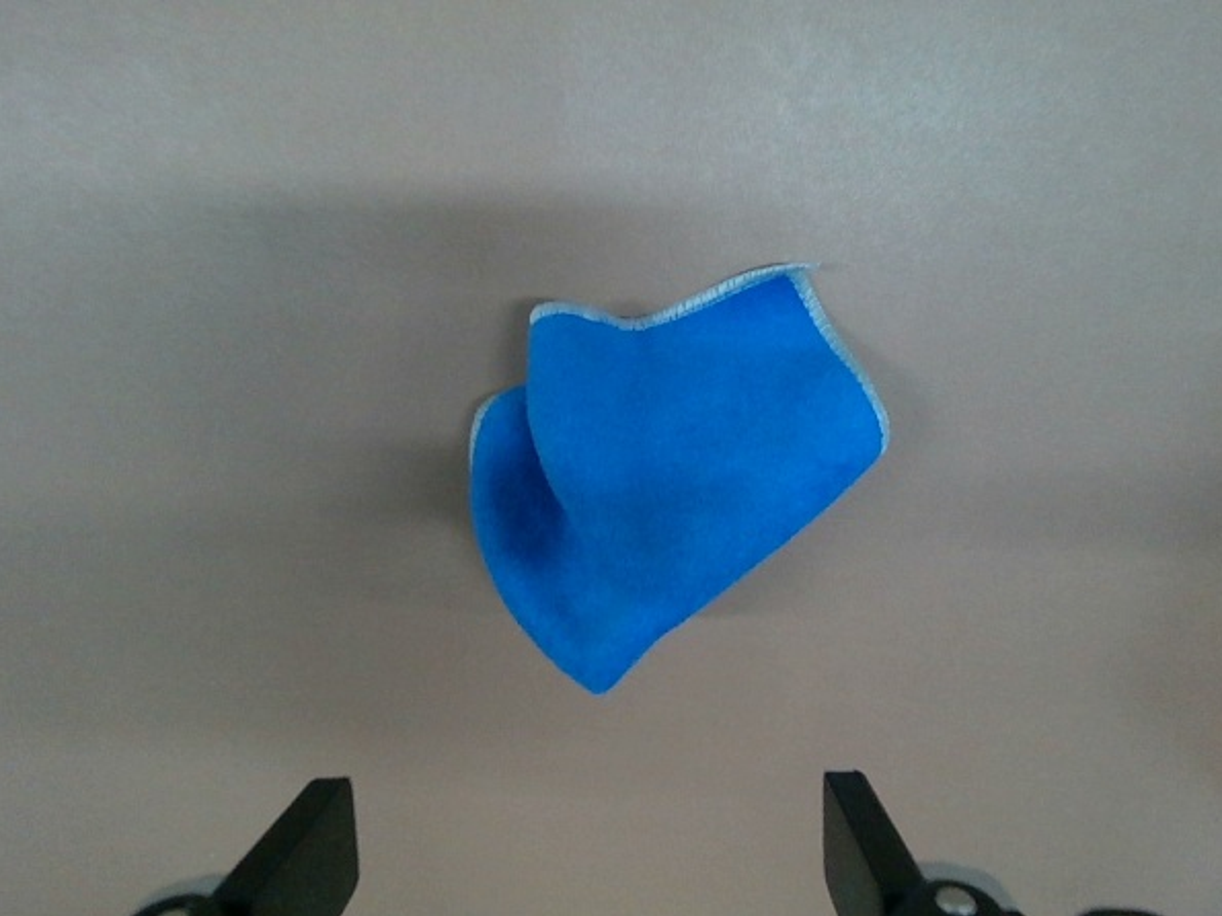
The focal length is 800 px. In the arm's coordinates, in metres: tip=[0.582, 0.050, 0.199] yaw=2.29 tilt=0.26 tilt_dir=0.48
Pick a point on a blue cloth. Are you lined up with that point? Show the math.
Blue cloth: at (670, 442)
Where the gripper would land: (633, 534)
Error right in the image ≈ 0.013 m
Error up in the image ≈ 0.025 m
Image right, in the arm's axes = (cos(yaw), sin(yaw)) = (cos(2.29), sin(2.29)) = (-0.659, 0.752)
Image up, in the arm's axes = (-sin(yaw), cos(yaw)) = (-0.752, -0.659)
Move = error right × image right + error up × image up = 0.013 × (-0.659, 0.752) + 0.025 × (-0.752, -0.659) = (-0.027, -0.007) m
New position = tip + move = (0.582, 0.050) + (-0.027, -0.007) = (0.555, 0.043) m
Distance to move = √((-0.027)² + (-0.007)²) = 0.028 m
Lined up (within 0.02 m)? 0.028 ≥ 0.02, so no
